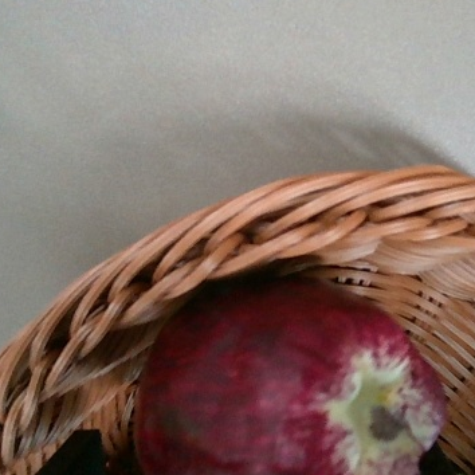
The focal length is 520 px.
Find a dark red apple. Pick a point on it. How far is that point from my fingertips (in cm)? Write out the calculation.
Where the fingertips would meet: pixel (253, 462), depth: about 16.4 cm
Dark red apple: pixel (282, 408), depth: about 11.2 cm
Forward = object depth - fingertip depth = 11.2 - 16.4 = -5.2 cm
Right of the fingertips: about 1.0 cm
Down from the fingertips: about -3.2 cm
Straight-line distance = sqrt(forward^2 + right^2 + down^2) = sqrt((-5.2)^2 + 1.0^2 + (-3.2)^2) = 6.2 cm
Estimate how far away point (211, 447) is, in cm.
11.6
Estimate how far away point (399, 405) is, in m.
0.12
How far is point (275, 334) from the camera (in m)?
0.12
